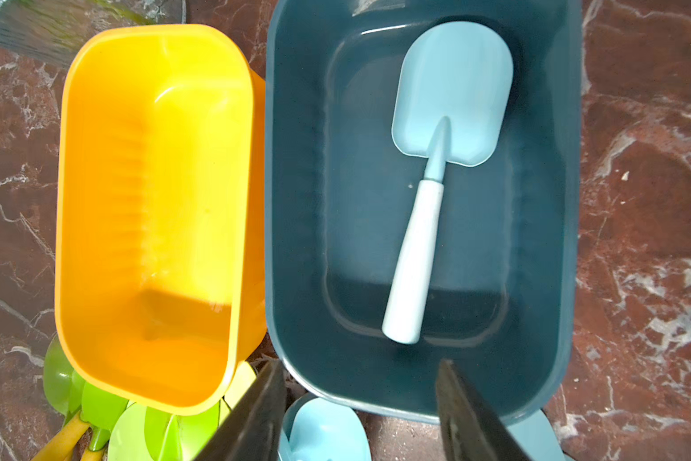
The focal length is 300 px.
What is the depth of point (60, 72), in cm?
32.3
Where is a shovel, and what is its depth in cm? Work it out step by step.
Location: (459, 65)
Edges: (397, 341), (468, 22)
Span in pixels = √((468 - 397)² + (341 - 22)²) = 327 px
Actual span ≈ 20.2 cm
Distance from the camera = focal length × actual span / span in pixels = 300 × 20.2 / 327 = 18.5 cm
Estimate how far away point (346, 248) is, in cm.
23.9
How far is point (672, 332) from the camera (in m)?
0.189
